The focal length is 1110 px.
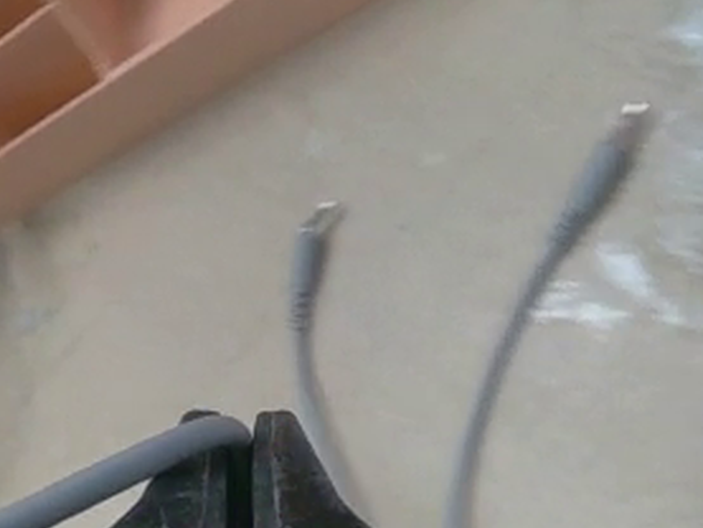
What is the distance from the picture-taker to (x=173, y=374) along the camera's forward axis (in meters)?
0.422

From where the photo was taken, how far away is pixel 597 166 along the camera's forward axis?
340 millimetres

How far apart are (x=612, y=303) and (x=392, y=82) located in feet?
0.383

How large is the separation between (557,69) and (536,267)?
64mm

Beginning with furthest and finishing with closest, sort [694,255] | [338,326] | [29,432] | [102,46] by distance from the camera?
[29,432] → [102,46] → [338,326] → [694,255]

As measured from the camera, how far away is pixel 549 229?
13.65 inches

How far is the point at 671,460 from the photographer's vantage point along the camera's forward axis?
310mm

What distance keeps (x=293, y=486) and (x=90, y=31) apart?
0.341m

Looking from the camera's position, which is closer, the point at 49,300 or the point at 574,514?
the point at 574,514

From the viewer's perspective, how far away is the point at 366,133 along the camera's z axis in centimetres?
39.5

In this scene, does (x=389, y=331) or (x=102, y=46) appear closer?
(x=389, y=331)

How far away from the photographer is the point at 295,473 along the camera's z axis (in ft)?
0.373

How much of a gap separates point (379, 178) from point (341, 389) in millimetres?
74

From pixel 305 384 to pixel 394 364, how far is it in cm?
3.6

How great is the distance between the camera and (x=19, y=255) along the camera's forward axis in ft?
1.612

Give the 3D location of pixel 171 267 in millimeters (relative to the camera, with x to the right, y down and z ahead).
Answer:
(-72, 2, 434)

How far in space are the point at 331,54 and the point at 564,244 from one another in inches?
4.86

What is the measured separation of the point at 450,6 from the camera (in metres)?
0.387

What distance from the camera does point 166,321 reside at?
1.413ft

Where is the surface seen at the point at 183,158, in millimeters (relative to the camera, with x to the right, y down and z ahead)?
(-69, -42, 444)

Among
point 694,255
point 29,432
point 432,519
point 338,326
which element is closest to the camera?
point 694,255

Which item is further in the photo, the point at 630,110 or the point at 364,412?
the point at 364,412

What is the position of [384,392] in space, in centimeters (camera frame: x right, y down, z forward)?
(1.0, 4.3, 36.7)
